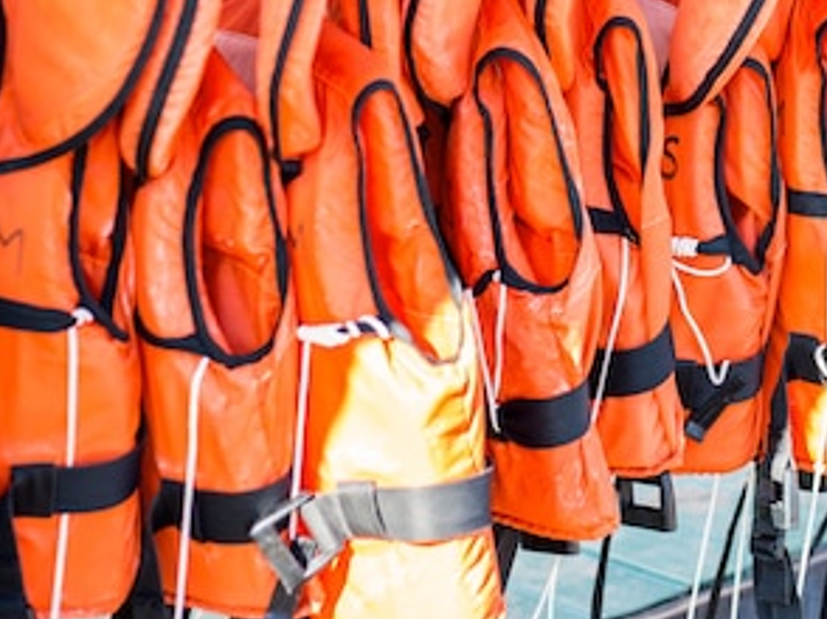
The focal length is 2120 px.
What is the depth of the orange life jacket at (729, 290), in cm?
183.4
